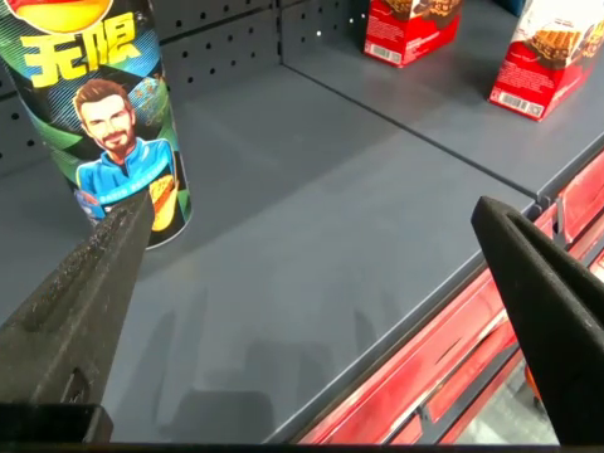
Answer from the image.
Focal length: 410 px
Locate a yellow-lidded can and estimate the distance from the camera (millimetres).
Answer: Not found
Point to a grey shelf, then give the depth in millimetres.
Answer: (x=317, y=252), 283 mm
